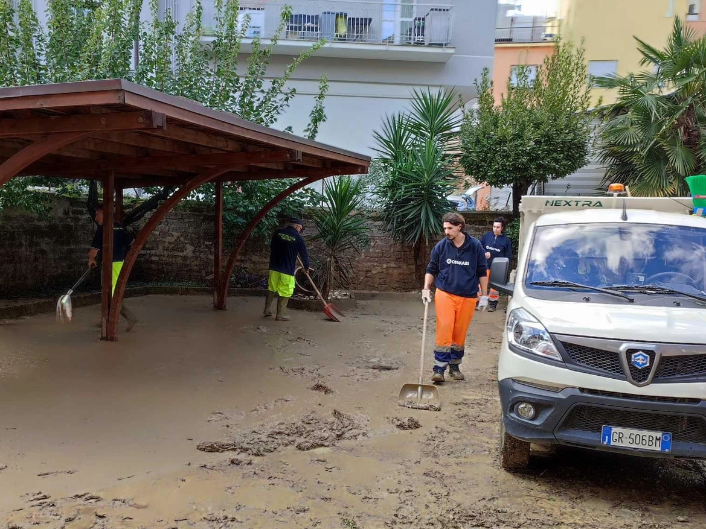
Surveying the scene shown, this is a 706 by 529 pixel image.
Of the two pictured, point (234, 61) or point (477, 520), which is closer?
point (477, 520)

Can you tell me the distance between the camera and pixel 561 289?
468cm

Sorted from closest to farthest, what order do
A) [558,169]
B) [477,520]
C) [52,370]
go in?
1. [477,520]
2. [52,370]
3. [558,169]

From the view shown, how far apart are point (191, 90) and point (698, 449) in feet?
30.7

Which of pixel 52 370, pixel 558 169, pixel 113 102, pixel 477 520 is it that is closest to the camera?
pixel 477 520

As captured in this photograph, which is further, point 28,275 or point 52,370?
point 28,275

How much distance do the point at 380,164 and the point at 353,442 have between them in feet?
32.2

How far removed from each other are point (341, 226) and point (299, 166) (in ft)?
9.59

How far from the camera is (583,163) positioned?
1390 centimetres

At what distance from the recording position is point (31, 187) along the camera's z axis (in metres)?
11.0

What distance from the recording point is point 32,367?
698cm

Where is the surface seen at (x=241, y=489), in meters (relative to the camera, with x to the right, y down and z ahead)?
(-0.74, 1.49, 4.14)

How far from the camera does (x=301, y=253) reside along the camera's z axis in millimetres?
10600

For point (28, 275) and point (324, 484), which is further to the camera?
point (28, 275)

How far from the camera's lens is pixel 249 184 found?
13.0 metres

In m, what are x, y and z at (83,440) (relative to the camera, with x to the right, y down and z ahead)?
(-2.15, 1.40, 4.94)

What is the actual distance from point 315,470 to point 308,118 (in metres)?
14.6

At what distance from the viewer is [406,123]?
14.3 meters

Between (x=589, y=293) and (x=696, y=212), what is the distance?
2235 millimetres

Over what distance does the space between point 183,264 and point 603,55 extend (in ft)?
60.2

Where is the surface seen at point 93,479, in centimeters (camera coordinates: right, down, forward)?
(-176, 146, 421)

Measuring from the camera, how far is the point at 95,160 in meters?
8.17

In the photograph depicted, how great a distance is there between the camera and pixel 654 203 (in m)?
6.26
